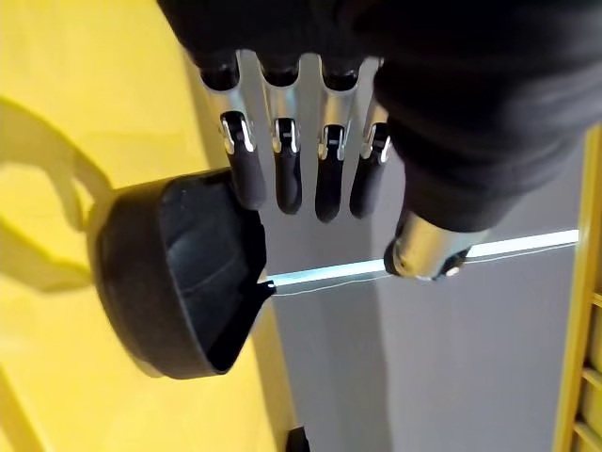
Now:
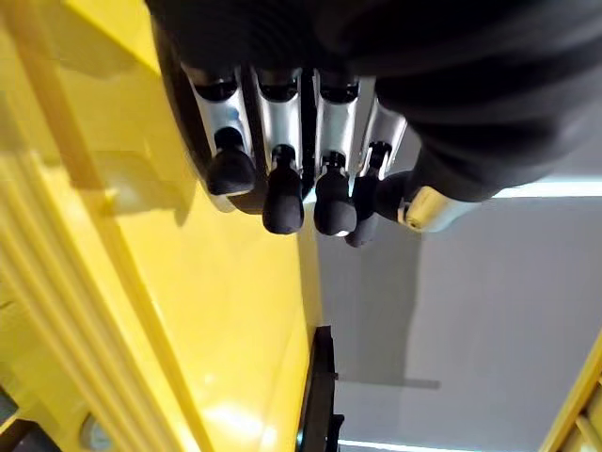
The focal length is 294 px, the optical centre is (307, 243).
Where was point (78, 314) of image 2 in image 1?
out of view
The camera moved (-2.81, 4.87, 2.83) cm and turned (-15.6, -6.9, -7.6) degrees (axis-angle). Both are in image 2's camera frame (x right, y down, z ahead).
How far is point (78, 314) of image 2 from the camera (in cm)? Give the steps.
Match in image 1: out of view, so can't triangulate
Depth by eye ≈ 11.5 cm
